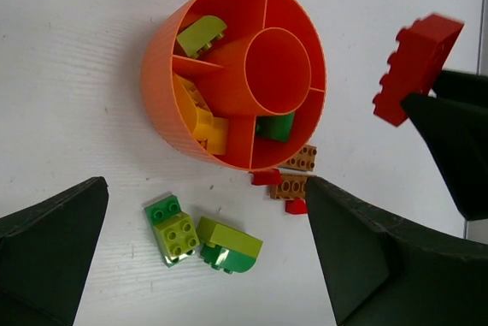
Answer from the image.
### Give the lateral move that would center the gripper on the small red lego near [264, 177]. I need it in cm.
right: 5.8

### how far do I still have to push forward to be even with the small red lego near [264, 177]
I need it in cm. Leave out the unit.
12.4

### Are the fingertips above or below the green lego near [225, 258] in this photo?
above

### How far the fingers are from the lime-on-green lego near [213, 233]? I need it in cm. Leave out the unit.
18.4

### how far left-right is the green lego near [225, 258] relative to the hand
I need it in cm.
right: 1.4

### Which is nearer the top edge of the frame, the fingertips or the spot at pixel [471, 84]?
the spot at pixel [471, 84]

